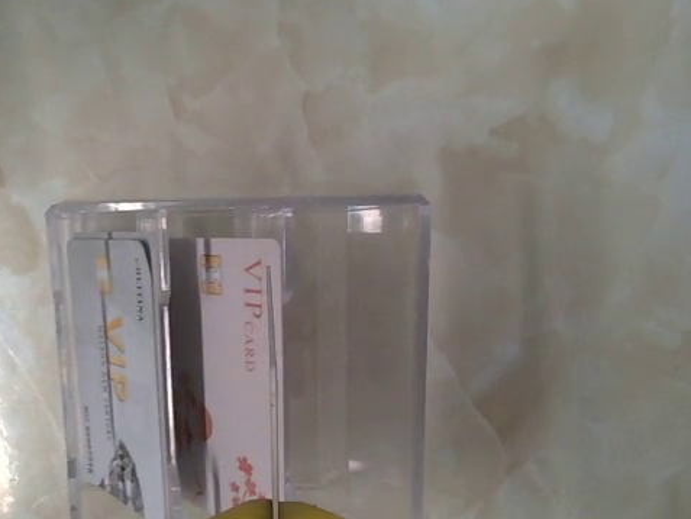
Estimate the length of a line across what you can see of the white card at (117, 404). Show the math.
Physical span ≈ 8.5 cm
Opposite edges: (111, 240), (121, 502)
Span in the image = √((121 - 111)² + (502 - 240)²) = 262 px
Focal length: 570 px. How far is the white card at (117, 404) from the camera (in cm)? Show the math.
Depth = focal length · physical span / span in the image = 570 · 8.5 / 262 = 18.5 cm
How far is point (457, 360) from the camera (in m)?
0.20
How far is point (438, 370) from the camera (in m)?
0.20
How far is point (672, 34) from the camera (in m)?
0.18
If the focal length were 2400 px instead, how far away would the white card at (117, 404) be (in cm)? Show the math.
Depth = focal length · physical span / span in the image = 2400 · 8.5 / 262 = 77.9 cm
